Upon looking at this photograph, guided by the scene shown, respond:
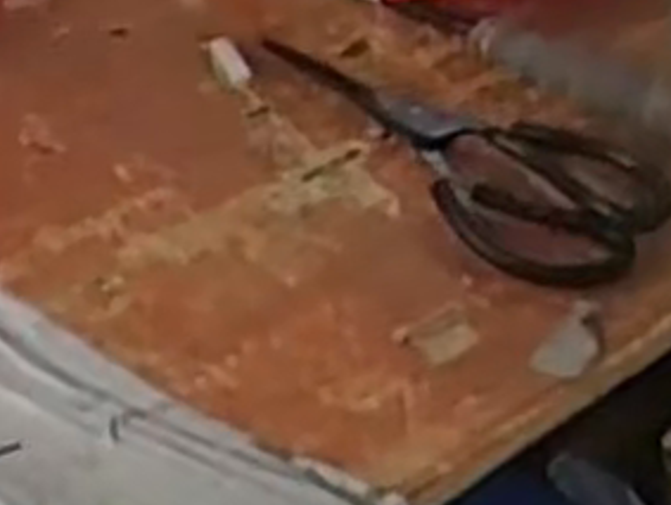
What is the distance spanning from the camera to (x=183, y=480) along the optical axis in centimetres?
62.6

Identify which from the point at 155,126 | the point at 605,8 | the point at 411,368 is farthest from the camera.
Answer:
the point at 605,8

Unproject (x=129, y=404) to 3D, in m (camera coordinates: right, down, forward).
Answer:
(-0.081, 0.060, 0.654)

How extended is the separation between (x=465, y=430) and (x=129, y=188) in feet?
0.690

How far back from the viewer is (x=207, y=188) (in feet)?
2.528

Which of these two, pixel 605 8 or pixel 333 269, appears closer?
pixel 333 269

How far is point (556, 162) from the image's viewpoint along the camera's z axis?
754 mm

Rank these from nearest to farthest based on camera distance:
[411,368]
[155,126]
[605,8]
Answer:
[411,368], [155,126], [605,8]

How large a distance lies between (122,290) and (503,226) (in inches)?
6.57

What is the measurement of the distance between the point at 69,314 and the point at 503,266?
0.611 feet

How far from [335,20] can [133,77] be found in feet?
0.372

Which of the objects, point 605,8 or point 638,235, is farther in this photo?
point 605,8

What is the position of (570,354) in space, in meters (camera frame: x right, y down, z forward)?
(0.097, 0.042, 0.674)

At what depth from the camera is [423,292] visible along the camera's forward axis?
70.7 centimetres

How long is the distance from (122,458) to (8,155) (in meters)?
0.204

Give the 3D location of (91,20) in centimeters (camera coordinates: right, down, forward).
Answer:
(-12.9, -12.3, 86.9)

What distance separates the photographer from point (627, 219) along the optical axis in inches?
28.63

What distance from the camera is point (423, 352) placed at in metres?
0.680

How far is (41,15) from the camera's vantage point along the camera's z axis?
872 millimetres

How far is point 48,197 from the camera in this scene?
2.477 ft

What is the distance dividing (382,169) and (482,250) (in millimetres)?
76

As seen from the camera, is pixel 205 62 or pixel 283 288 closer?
pixel 283 288

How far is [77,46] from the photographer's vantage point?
2.772 feet
